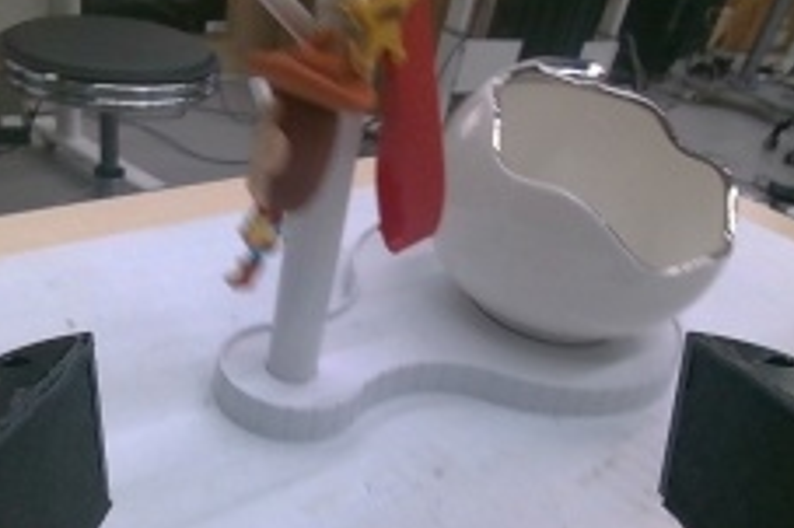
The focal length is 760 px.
How wide is the eggshell-shaped white bowl, so I know how far to open the claw?
A. 8.3 centimeters B. 12.1 centimeters
B. 12.1 centimeters
What's the camera's distance to the eggshell-shaped white bowl?
A. 28.2 centimeters B. 13.6 centimeters C. 58.3 centimeters D. 120.6 centimeters
A. 28.2 centimeters
